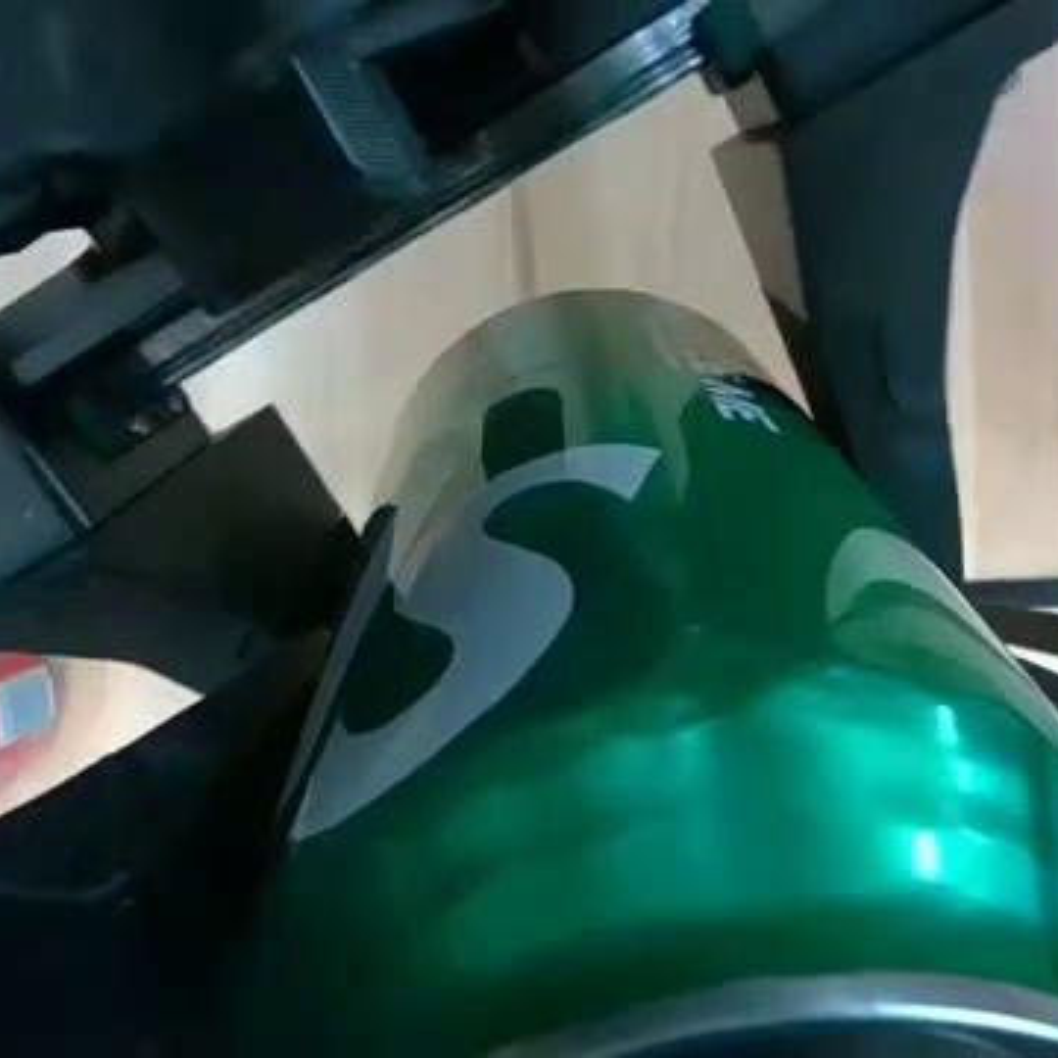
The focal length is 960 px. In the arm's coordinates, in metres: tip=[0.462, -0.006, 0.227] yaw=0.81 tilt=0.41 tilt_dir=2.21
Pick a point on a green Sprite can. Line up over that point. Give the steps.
Green Sprite can: pixel (709, 818)
Spot straight below the gripper: (670, 679)
Error right in the picture ~ -0.006 m, ignoring height (the point only appears right of the landing spot because of the viewpoint)
Error up in the picture ~ -0.003 m
Picture right, in the arm's axes = (cos(yaw), sin(yaw)) = (cos(0.81), sin(0.81)) = (0.689, 0.724)
Picture up, in the arm's axes = (-sin(yaw), cos(yaw)) = (-0.724, 0.689)
Move = error right * picture right + error up * picture up = -0.006 * (0.689, 0.724) + (-0.003) * (-0.724, 0.689) = (-0.002, -0.006) m
Target = tip + move = (0.462, -0.006) + (-0.002, -0.006) = (0.460, -0.012) m
Length of the move = sqrt((-0.002)**2 + (-0.006)**2) = 0.006 m
Lined up before moving (within 0.02 m)? 0.006 < 0.02, so yes
